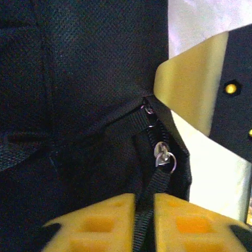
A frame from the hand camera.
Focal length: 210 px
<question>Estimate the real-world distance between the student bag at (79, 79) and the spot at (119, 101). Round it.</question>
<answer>0.02 m</answer>
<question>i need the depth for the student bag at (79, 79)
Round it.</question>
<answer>0.09 m</answer>
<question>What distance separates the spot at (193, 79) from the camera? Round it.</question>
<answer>0.07 m</answer>
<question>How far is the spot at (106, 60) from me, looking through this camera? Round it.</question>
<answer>0.09 m</answer>
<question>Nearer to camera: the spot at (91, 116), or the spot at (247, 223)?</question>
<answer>the spot at (91, 116)</answer>
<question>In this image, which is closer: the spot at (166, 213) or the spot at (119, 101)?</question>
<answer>the spot at (166, 213)</answer>
